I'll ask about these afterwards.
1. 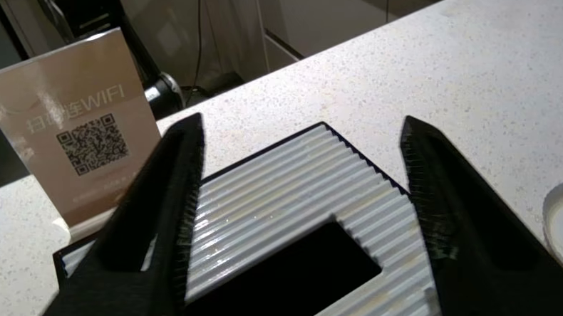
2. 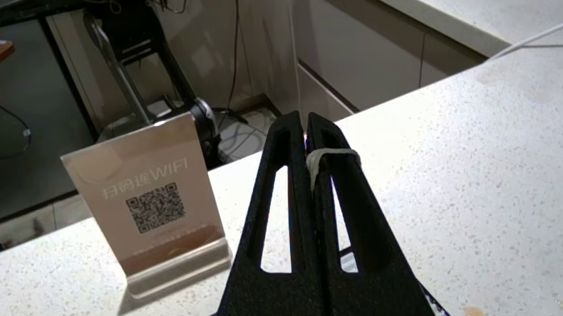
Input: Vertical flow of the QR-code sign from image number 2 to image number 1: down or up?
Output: up
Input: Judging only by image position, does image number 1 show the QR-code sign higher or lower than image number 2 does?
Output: higher
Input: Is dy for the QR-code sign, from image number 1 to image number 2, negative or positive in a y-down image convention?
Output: positive
